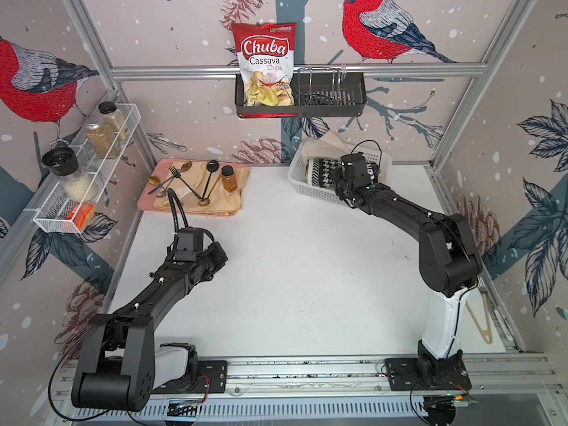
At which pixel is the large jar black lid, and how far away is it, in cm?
(62, 161), 64.7 cm
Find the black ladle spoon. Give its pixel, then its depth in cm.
(213, 166), 121.6 cm
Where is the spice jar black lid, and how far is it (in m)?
(111, 117), 0.817 m
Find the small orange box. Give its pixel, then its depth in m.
(80, 215), 0.668 m
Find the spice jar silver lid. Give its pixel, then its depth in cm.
(102, 138), 76.3 cm
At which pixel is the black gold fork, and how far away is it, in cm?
(174, 171), 120.2 cm
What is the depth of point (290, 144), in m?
1.22
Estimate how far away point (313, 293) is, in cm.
89.0
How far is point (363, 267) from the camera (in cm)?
94.4
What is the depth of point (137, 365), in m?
0.42
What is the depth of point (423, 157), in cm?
125.1
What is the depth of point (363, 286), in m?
0.93
